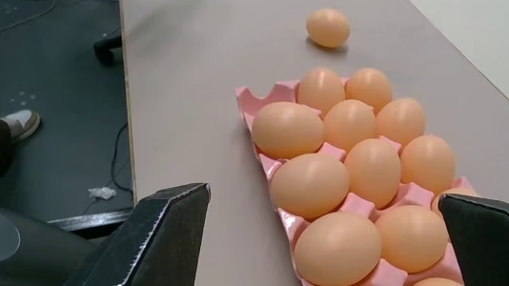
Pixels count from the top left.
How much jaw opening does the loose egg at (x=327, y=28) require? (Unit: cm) 4.7
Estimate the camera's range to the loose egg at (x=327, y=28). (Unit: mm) 388
